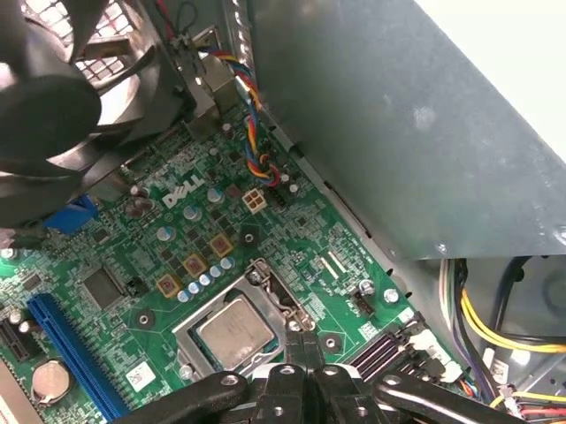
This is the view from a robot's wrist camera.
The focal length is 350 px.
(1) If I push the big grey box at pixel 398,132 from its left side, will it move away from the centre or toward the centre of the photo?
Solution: Away from the centre.
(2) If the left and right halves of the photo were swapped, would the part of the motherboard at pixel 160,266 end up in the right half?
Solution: Yes.
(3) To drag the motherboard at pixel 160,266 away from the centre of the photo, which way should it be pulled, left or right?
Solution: Left.
